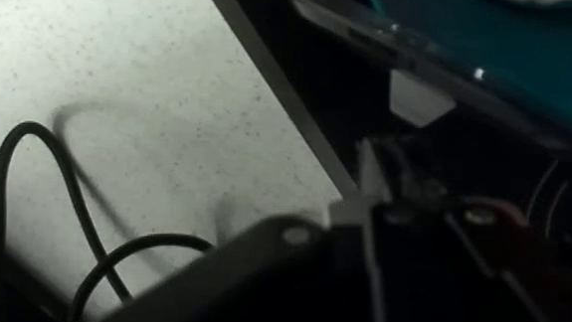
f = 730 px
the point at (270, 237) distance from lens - 12.0 centimetres
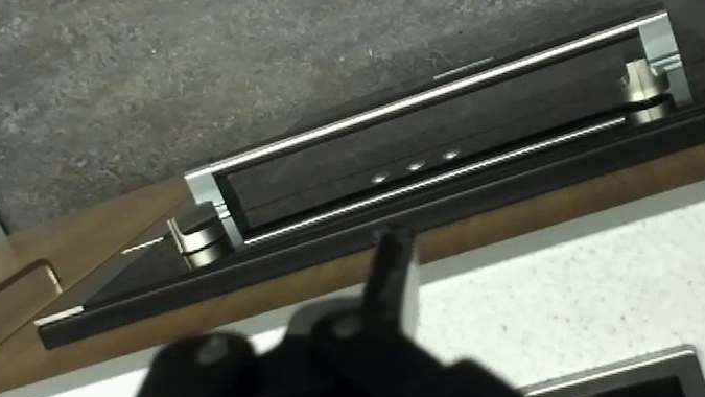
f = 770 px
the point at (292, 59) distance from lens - 132.1 centimetres
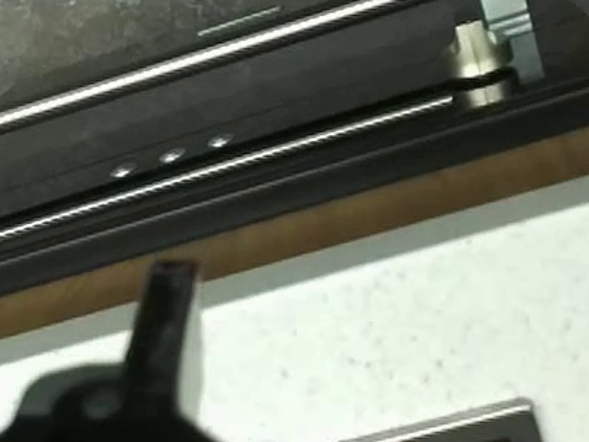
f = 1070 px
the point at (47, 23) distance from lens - 129.9 centimetres
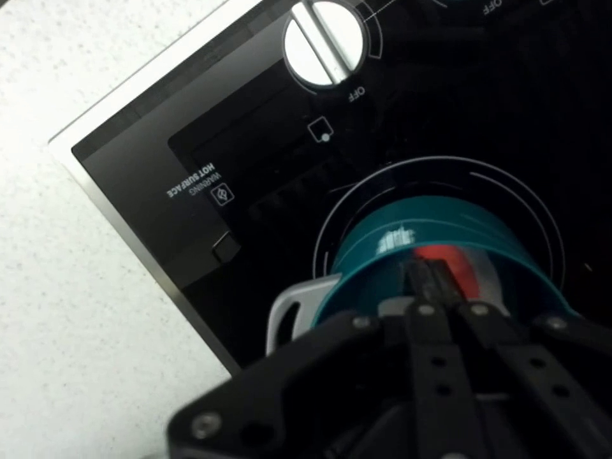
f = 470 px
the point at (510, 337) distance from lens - 10.8 centimetres
